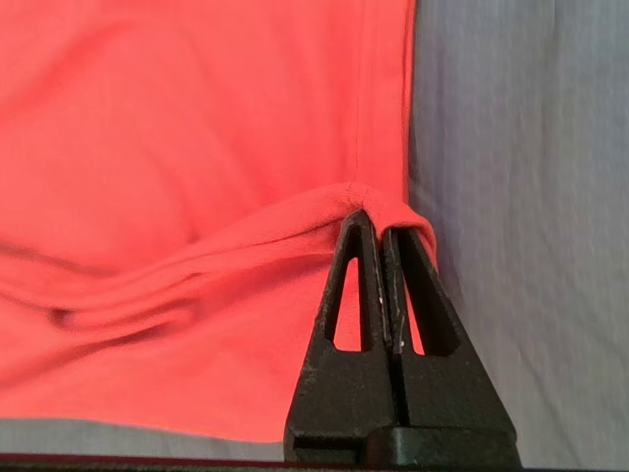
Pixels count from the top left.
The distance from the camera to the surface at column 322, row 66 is 0.199 m.
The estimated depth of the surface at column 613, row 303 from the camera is 0.166 m.
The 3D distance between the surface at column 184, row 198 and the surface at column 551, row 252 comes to 0.174 m.
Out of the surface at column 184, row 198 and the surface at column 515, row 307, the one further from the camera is the surface at column 184, row 198.
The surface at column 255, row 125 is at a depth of 0.209 m.
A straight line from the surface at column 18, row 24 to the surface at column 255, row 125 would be 0.143 m long.
